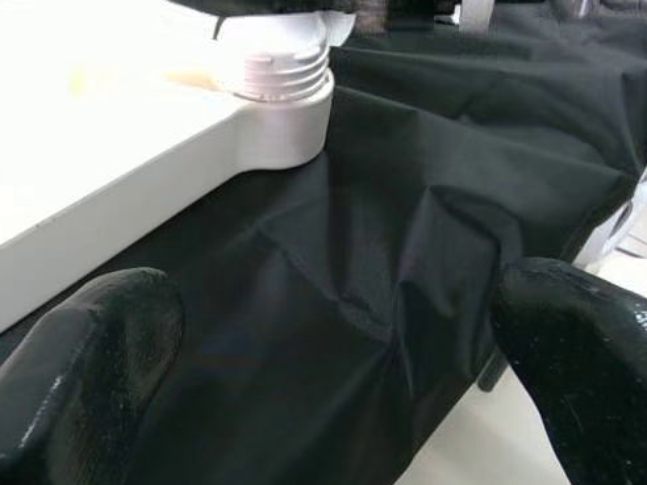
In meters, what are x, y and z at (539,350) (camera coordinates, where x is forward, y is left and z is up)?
(0.086, -0.034, -0.017)

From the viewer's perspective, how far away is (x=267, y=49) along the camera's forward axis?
19.9 centimetres

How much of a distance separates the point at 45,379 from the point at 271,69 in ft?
0.553

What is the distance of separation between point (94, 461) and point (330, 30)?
198mm

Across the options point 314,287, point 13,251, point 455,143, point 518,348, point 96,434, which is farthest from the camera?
point 455,143

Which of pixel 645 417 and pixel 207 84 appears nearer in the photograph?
pixel 645 417

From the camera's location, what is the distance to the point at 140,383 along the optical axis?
8.0cm

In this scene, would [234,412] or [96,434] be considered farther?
[234,412]

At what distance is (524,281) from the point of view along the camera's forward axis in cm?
9.4

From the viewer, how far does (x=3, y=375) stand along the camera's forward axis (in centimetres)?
6.0

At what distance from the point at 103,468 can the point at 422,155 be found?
219 mm

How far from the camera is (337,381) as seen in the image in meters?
0.172

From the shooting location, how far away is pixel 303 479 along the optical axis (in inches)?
6.15

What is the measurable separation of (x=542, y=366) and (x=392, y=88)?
0.817 feet

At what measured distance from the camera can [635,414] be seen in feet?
0.217

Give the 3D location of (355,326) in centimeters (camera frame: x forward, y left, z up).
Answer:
(18.8, -1.1, -3.0)

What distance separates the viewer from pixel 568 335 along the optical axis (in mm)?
79

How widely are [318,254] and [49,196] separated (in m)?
0.095

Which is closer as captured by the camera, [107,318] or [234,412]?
[107,318]

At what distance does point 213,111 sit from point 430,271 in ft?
0.350

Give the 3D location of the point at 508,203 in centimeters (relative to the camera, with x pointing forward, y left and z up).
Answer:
(23.8, -8.1, 1.7)

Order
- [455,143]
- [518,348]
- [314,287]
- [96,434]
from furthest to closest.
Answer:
1. [455,143]
2. [314,287]
3. [518,348]
4. [96,434]

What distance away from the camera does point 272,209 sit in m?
0.216
